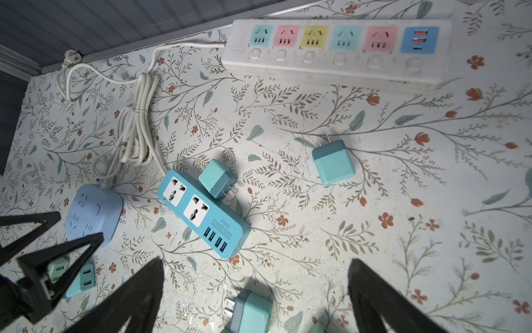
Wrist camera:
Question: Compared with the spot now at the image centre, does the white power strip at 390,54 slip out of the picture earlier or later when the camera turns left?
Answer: Earlier.

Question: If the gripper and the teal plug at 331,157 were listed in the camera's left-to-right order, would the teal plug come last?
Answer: Yes.

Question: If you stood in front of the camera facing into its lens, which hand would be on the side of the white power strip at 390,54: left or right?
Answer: Left.

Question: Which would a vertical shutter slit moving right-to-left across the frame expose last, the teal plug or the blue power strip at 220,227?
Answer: The blue power strip.

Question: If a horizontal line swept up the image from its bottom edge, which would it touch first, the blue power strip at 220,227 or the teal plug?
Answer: The blue power strip.

